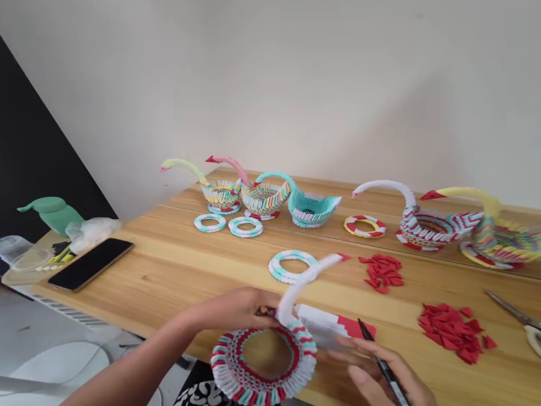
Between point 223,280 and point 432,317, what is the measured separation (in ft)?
1.204

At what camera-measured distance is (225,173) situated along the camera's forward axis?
940 mm

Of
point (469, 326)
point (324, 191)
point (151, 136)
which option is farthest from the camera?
point (324, 191)

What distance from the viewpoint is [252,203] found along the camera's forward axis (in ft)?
1.932

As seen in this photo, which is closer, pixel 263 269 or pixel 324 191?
pixel 263 269

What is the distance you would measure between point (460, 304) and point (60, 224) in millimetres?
910

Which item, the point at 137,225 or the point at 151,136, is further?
the point at 151,136

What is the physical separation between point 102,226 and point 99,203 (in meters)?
0.672

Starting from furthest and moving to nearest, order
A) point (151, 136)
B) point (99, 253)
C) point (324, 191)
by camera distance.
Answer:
1. point (324, 191)
2. point (151, 136)
3. point (99, 253)

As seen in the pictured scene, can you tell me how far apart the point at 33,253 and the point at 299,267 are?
0.657 m

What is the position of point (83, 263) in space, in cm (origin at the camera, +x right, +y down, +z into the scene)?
(-40.2, 17.0, 42.7)

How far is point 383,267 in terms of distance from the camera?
478mm

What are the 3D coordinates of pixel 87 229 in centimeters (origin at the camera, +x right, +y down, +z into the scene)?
(-46.5, 8.8, 52.0)

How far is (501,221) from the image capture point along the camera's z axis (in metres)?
0.549

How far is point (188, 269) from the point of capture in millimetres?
434

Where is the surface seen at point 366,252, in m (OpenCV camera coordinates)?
(0.217, 0.152, 0.524)

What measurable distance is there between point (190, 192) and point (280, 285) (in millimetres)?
524

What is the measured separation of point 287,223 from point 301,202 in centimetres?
8.5

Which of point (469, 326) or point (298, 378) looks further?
point (469, 326)

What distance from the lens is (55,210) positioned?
522mm

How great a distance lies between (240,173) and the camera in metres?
0.587

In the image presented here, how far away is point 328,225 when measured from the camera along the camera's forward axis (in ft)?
2.054

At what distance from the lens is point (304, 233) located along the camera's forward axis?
589 mm
